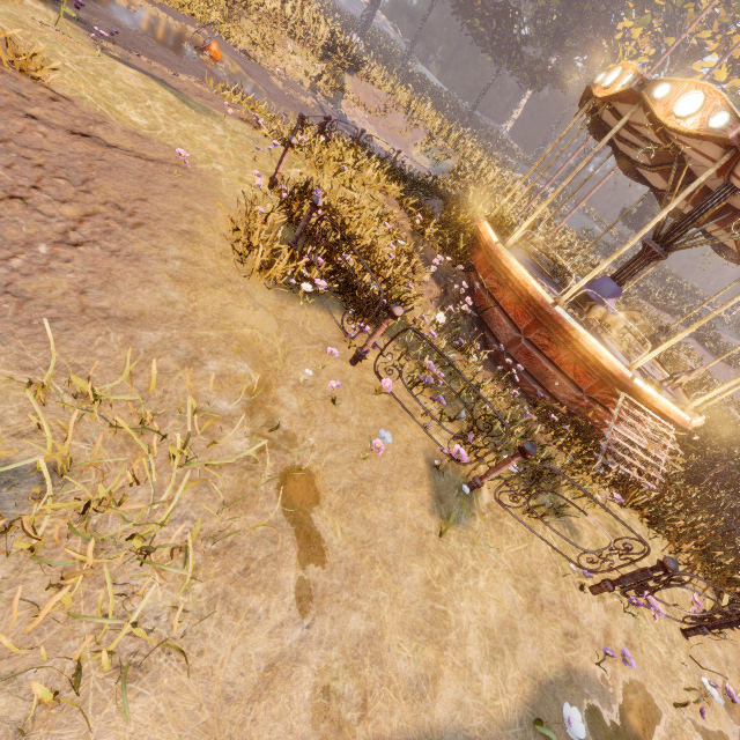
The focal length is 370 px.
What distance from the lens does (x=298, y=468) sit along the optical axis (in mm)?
3221

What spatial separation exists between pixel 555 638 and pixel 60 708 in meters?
3.93

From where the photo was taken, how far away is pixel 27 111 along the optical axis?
4.06m

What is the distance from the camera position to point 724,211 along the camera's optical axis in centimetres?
970

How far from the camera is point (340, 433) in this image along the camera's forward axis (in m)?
3.74

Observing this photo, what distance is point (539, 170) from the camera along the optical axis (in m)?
53.9

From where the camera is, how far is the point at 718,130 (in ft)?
18.7

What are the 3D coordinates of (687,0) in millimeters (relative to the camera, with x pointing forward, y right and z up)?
(30516, 26177, 30468)

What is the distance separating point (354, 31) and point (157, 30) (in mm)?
46474

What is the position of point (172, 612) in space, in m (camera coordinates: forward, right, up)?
(2.09, -1.11, -1.37)

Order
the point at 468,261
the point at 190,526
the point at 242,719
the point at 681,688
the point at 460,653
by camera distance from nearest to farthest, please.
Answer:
the point at 242,719 < the point at 190,526 < the point at 460,653 < the point at 681,688 < the point at 468,261

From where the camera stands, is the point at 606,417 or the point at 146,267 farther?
the point at 606,417

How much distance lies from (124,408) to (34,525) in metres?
0.89

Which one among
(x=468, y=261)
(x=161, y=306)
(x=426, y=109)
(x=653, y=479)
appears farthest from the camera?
(x=426, y=109)

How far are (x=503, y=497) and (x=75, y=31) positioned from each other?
10.9 meters

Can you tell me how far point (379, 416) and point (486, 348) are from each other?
17.4ft

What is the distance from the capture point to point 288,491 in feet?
9.91

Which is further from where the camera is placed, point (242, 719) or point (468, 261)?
point (468, 261)

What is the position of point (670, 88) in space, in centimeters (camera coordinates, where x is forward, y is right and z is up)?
(618, 501, 470)

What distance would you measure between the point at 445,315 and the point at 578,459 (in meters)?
3.76

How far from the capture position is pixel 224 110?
8602 millimetres

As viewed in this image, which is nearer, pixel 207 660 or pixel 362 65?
pixel 207 660

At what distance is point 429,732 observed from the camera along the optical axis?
2.48m
